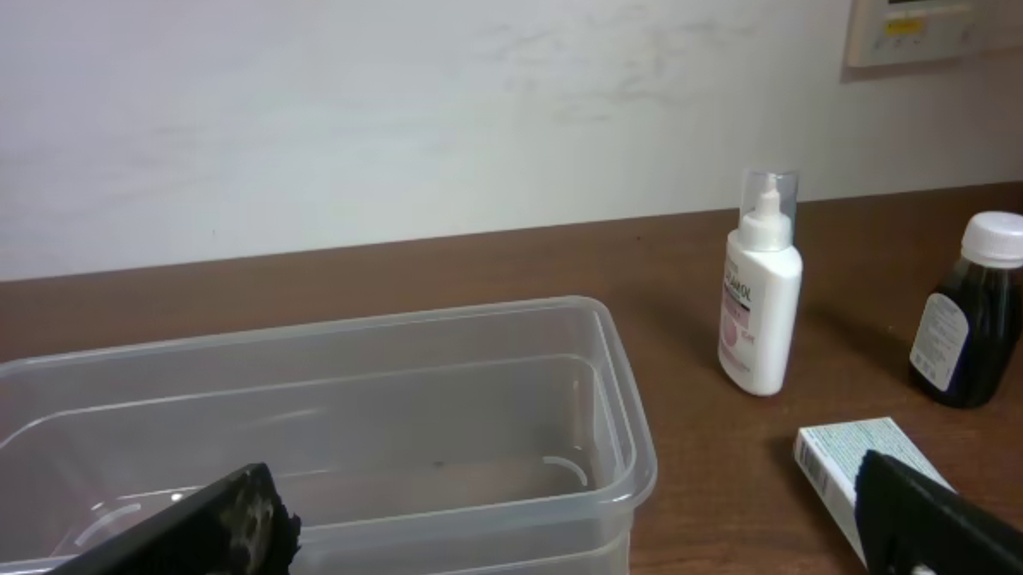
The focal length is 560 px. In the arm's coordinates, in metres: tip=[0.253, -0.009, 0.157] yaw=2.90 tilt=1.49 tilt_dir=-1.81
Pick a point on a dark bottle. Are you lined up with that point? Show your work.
Dark bottle: at (972, 318)
Going straight down, the gripper lands: below the image
Error right in the image ≈ 0.228 m
Error up in the image ≈ 0.195 m
Image right, in the arm's axes = (cos(yaw), sin(yaw)) = (cos(2.90), sin(2.90)) = (-0.971, 0.239)
Image up, in the arm's axes = (-sin(yaw), cos(yaw)) = (-0.239, -0.971)
Move = error right * image right + error up * image up = 0.228 * (-0.971, 0.239) + 0.195 * (-0.239, -0.971) = (-0.268, -0.135) m
Target = tip + move = (0.253, -0.009) + (-0.268, -0.135) = (-0.015, -0.144) m
Length of the move = sqrt((-0.268)^2 + (-0.135)^2) = 0.300 m
Lined up (within 0.02 m)? 0.300 >= 0.02, so no
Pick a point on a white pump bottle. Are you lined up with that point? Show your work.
White pump bottle: at (761, 292)
Going straight down, the gripper lands: below the image
Error right in the image ≈ 0.116 m
Error up in the image ≈ 0.213 m
Image right, in the arm's axes = (cos(yaw), sin(yaw)) = (cos(2.90), sin(2.90)) = (-0.971, 0.239)
Image up, in the arm's axes = (-sin(yaw), cos(yaw)) = (-0.239, -0.971)
Move = error right * image right + error up * image up = 0.116 * (-0.971, 0.239) + 0.213 * (-0.239, -0.971) = (-0.164, -0.179) m
Target = tip + move = (0.253, -0.009) + (-0.164, -0.179) = (0.089, -0.188) m
Length of the move = sqrt((-0.164)^2 + (-0.179)^2) = 0.243 m
Lined up (within 0.02 m)? 0.243 >= 0.02, so no
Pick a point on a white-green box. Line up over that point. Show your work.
White-green box: at (836, 448)
Going straight down, the gripper lands: below the image
Error right in the image ≈ 0.135 m
Error up in the image ≈ 0.140 m
Image right, in the arm's axes = (cos(yaw), sin(yaw)) = (cos(2.90), sin(2.90)) = (-0.971, 0.239)
Image up, in the arm's axes = (-sin(yaw), cos(yaw)) = (-0.239, -0.971)
Move = error right * image right + error up * image up = 0.135 * (-0.971, 0.239) + 0.140 * (-0.239, -0.971) = (-0.165, -0.104) m
Target = tip + move = (0.253, -0.009) + (-0.165, -0.104) = (0.088, -0.113) m
Length of the move = sqrt((-0.165)^2 + (-0.104)^2) = 0.195 m
Already lined up (within 0.02 m)? 0.195 >= 0.02, so no
